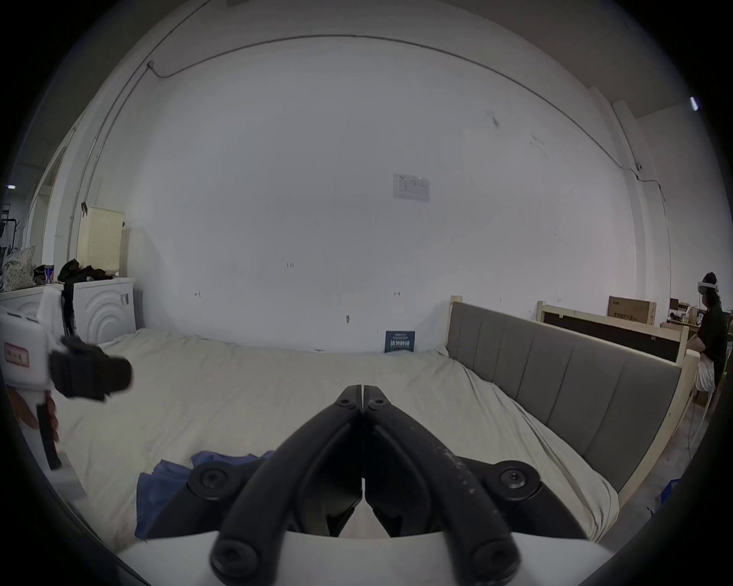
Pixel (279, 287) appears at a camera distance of 115.4 cm.
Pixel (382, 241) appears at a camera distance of 118.6 cm.
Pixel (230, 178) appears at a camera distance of 106.3 cm.
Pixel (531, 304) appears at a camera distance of 131.5 cm.
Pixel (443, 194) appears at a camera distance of 119.3 cm.
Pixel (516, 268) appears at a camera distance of 127.9 cm.
